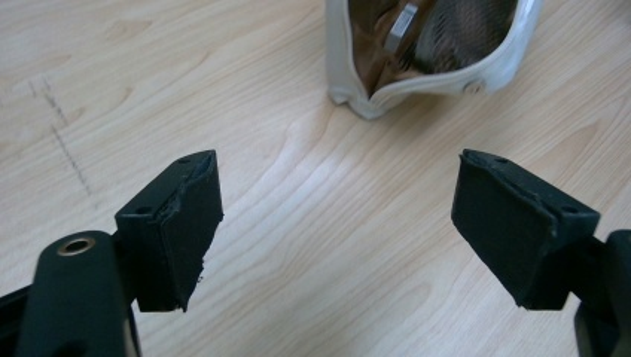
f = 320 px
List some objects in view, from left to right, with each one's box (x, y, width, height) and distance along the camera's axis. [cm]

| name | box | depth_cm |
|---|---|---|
| white open bag | [326, 0, 216, 119] | 16.2 |
| small silver object | [384, 3, 34, 51] | 25.3 |

